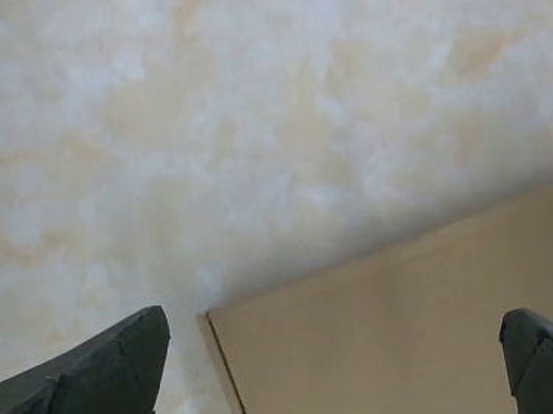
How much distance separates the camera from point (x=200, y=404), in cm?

34.2 cm

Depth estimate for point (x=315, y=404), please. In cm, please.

28.5 cm

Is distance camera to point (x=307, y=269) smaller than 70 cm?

yes

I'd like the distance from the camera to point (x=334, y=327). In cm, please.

29.4 cm

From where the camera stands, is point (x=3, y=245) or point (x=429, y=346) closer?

point (x=429, y=346)

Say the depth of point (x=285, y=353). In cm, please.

28.9 cm

